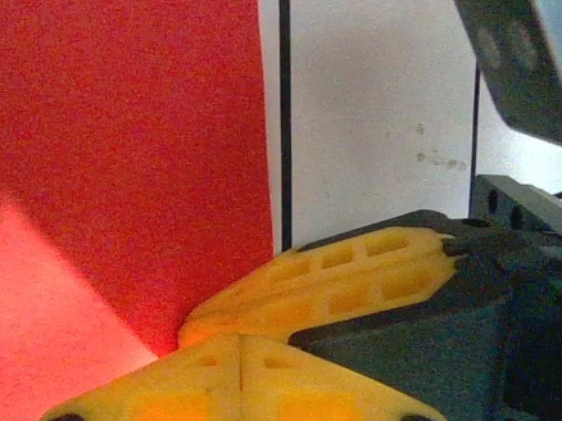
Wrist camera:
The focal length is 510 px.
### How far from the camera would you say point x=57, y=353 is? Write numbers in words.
one hundred two millimetres

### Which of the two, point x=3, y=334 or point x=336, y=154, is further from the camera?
point x=336, y=154

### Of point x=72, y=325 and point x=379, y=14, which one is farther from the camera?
point x=379, y=14

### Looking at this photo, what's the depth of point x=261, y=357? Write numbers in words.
eighty-three millimetres

